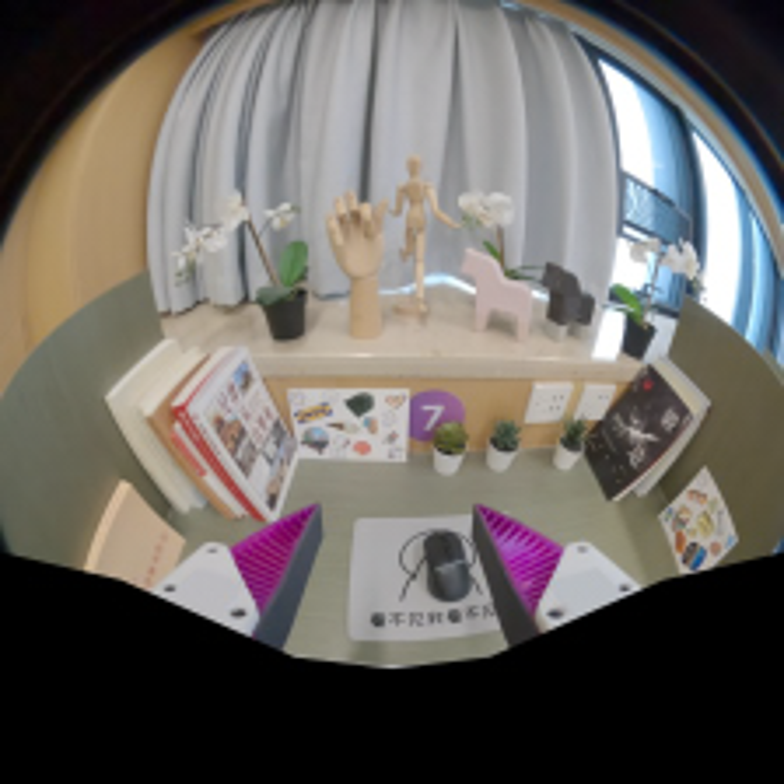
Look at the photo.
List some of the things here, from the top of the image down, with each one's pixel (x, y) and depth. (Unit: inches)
wooden mannequin figure: [418, 190]; 18.1 in
white potted orchid: [481, 211]; 18.1 in
wooden hand model: [355, 232]; 16.7 in
pink horse figurine: [495, 292]; 19.4 in
white potted orchid: [281, 295]; 16.0 in
white wall socket: [547, 400]; 20.0 in
white wall socket: [593, 404]; 20.3 in
book: [155, 407]; 12.6 in
book: [649, 418]; 16.6 in
sticker sheet: [362, 425]; 20.9 in
small potted succulent: [449, 439]; 19.8 in
small potted succulent: [502, 446]; 20.4 in
small potted succulent: [572, 446]; 20.0 in
book: [159, 477]; 14.8 in
black computer mouse: [449, 579]; 13.3 in

